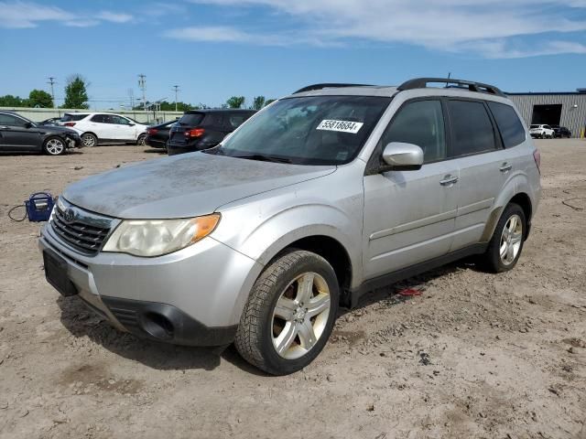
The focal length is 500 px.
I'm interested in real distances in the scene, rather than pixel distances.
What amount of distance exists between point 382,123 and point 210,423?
2242 millimetres

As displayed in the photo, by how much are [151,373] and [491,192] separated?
319cm

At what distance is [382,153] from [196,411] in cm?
201

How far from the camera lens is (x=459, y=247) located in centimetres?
429

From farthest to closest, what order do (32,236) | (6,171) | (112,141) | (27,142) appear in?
(112,141) → (27,142) → (6,171) → (32,236)

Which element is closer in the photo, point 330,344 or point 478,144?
point 330,344

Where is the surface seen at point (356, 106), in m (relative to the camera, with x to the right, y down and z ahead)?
(0.48, -0.85, 3.76)

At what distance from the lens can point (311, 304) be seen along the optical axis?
10.0ft

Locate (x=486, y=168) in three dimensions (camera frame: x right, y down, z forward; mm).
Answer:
(1681, -441, 4332)

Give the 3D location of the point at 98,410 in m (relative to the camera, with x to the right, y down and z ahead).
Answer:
(-1.04, 1.02, 2.66)

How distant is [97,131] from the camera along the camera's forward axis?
20.7m

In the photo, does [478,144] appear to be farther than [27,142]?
No

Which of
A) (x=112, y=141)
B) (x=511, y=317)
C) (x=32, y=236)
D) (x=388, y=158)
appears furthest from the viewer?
(x=112, y=141)

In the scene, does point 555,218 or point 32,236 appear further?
point 555,218

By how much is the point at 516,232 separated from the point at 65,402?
14.1ft

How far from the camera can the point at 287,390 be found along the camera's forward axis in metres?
2.88

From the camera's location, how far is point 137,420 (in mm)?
2576

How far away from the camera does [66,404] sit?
269 cm

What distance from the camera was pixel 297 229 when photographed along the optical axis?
2.85 meters

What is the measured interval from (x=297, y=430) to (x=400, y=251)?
159 cm

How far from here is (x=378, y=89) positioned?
3996 millimetres

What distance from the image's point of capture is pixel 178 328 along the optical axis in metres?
2.54

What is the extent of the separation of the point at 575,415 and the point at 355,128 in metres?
2.19
